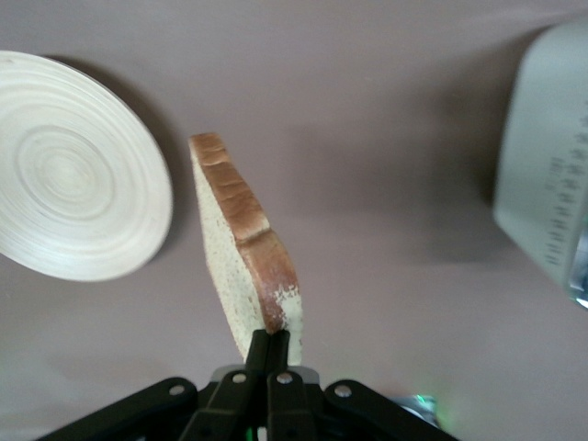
### How far is the surface at 116,317 from me, looking through this camera?
594 mm

### For this image, determine the depth of the surface at 445,367.
615 mm

### Estimate depth: the surface at 477,91.
407 mm

### Tell me how far into the scene the surface at 353,271 sits, measured from the camera.
530 mm

### Does the surface at 548,223 appear closer to the camera than the surface at 378,231 in this picture?
Yep

